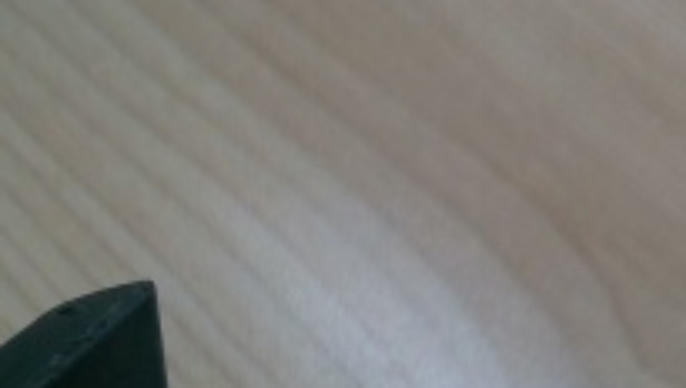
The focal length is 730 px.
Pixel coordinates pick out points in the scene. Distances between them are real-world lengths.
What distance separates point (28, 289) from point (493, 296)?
8.3 cm

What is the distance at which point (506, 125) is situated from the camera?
0.152m

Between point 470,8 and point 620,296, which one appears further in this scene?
point 470,8

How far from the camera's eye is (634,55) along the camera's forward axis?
0.162m

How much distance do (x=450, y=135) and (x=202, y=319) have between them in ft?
0.201

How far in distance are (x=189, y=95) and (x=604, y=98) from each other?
88 mm

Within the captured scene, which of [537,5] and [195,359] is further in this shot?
[537,5]

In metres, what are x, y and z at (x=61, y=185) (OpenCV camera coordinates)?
(-0.052, -0.001, 0.144)

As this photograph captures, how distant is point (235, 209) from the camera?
14.2 cm

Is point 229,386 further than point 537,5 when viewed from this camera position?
No

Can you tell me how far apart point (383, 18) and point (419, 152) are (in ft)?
0.117

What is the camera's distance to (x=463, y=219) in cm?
14.1

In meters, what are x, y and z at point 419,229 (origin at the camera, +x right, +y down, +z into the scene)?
(0.015, 0.007, 0.140)

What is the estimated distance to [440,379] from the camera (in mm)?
125

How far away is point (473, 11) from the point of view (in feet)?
0.550

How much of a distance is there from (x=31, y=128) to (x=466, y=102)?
0.282ft

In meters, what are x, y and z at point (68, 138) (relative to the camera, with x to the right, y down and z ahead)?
(-0.052, -0.010, 0.150)

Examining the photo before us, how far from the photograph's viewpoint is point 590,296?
13.2cm

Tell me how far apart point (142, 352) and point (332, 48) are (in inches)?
3.64

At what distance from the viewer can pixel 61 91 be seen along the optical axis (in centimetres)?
15.5

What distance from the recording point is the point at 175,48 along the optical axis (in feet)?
0.528
